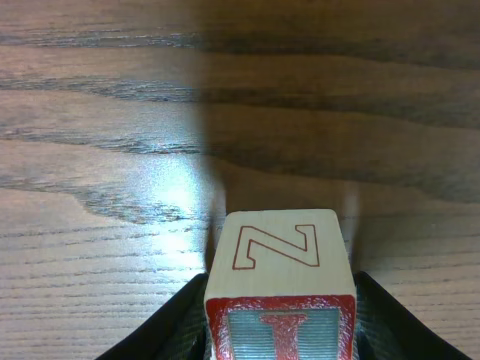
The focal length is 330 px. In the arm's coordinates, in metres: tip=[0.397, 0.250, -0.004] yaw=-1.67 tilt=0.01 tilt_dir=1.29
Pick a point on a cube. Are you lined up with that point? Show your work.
Cube: pixel (281, 289)
Where the gripper would land: (276, 282)
Offset right in the image ≈ 0.002 m
Offset up in the image ≈ 0.022 m (measured in the arm's xy plane; from this camera angle, the point appears below the landing spot)
Image right, in the arm's axes = (cos(yaw), sin(yaw)) = (cos(-1.67), sin(-1.67)) = (-0.099, -0.995)
Image up, in the arm's axes = (-sin(yaw), cos(yaw)) = (0.995, -0.099)
Move = offset right × image right + offset up × image up = 0.002 × (-0.099, -0.995) + 0.022 × (0.995, -0.099) = (0.022, -0.004) m
New position = tip + move = (0.397, 0.250) + (0.022, -0.004) = (0.419, 0.246) m
Length of the move = √(0.022² + (-0.004)²) = 0.022 m
Lined up (within 0.02 m)? 0.022 ≥ 0.02, so no
